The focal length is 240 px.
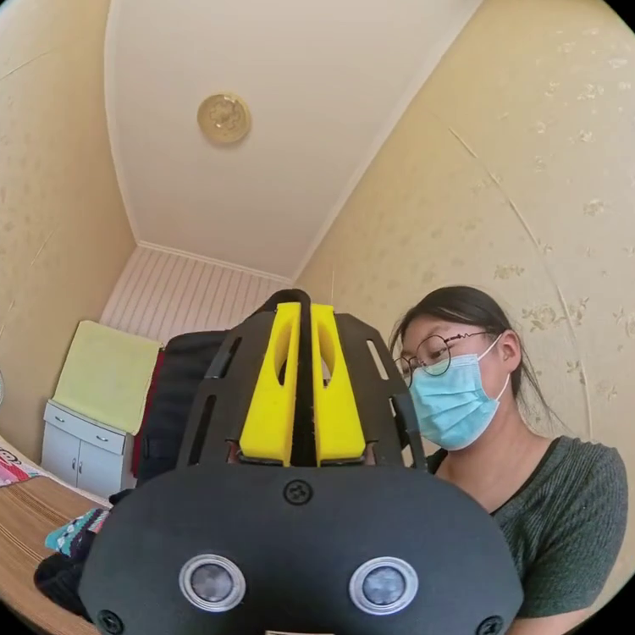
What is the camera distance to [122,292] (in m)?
2.236

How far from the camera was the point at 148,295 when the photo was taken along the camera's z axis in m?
2.373

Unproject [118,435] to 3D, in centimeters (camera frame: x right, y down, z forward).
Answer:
(-166.6, 102.8, 144.7)

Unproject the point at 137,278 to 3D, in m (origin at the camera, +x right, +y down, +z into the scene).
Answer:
(-2.189, -0.443, 2.382)

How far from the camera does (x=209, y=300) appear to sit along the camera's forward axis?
2.698 m

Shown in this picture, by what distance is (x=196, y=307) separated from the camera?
2.586 meters

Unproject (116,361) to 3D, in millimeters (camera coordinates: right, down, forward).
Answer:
(-1903, 452, 1765)

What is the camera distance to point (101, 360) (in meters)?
1.691

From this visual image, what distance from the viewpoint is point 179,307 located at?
249.2 centimetres

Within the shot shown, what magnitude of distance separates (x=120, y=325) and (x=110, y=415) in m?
1.021

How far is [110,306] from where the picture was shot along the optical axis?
82.88 inches

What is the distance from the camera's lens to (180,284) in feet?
8.569

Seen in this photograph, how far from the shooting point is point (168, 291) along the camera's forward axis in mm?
2506
